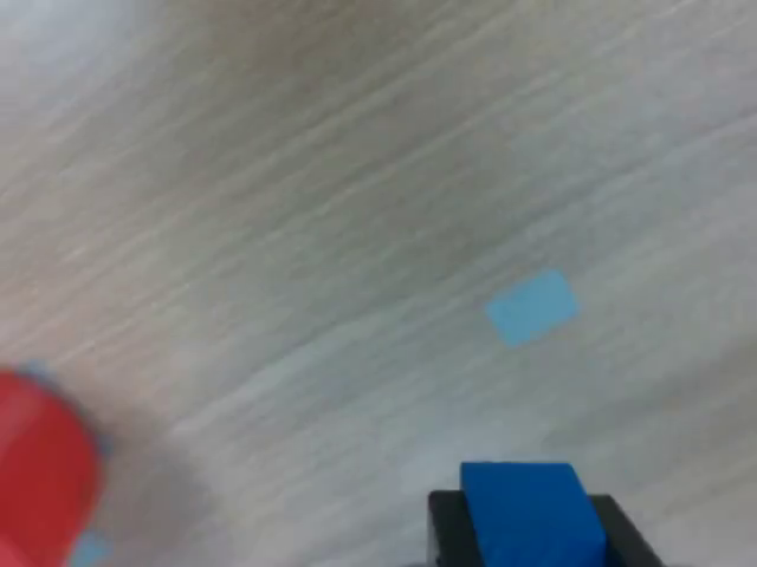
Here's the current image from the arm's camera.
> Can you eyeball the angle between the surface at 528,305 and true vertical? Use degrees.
about 89°
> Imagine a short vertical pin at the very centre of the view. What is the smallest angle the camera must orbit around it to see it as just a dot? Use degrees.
about 24°
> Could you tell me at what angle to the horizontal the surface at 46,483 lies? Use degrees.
about 83°
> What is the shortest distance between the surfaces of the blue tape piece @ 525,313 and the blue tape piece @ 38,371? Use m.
about 0.141 meters
